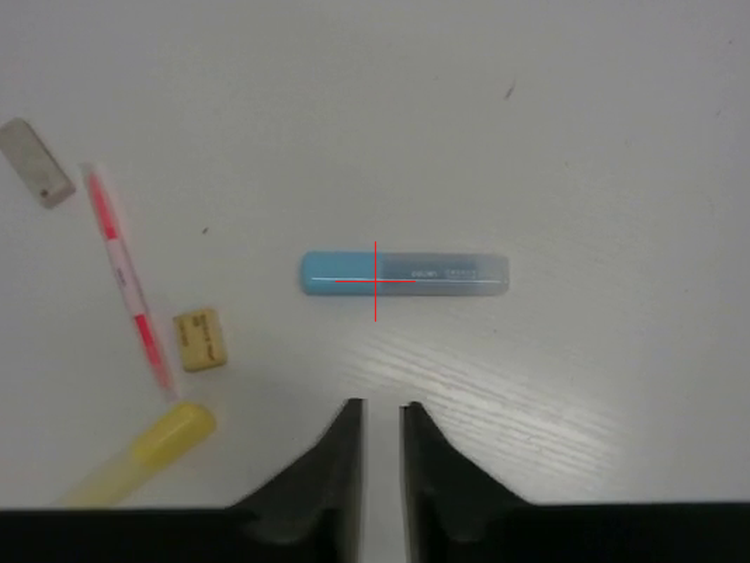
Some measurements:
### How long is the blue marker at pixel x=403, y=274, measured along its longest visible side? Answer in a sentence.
Based on the photo, the length of the blue marker at pixel x=403, y=274 is estimated at 12.0 cm.

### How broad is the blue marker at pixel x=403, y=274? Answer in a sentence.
For the blue marker at pixel x=403, y=274, the width is 2.5 cm.

